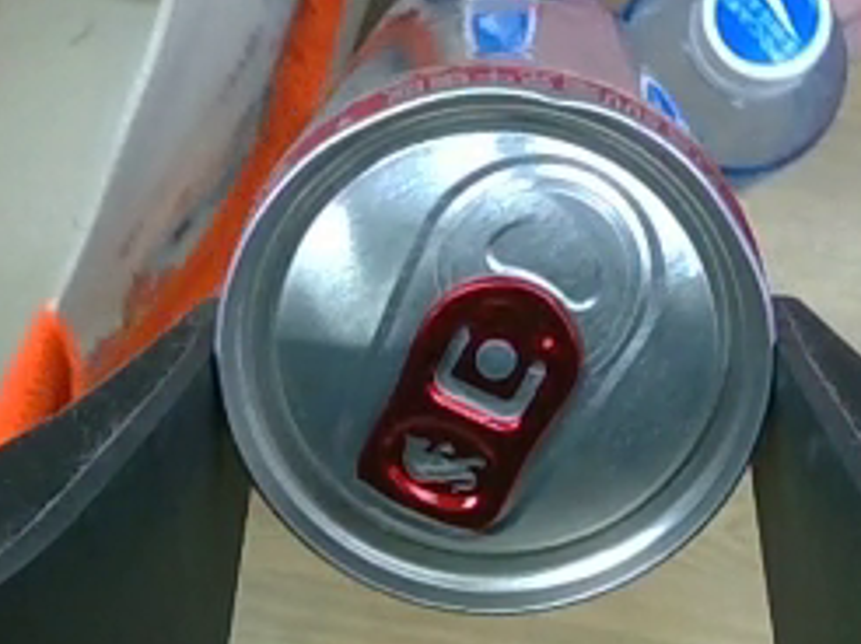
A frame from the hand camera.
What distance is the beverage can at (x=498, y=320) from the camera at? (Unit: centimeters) about 12.4 cm
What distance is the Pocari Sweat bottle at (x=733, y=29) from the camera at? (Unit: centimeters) about 31.3 cm
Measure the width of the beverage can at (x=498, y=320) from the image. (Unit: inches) about 2.0 in
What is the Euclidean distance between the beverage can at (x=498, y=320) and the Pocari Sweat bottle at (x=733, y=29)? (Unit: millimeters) about 198 mm
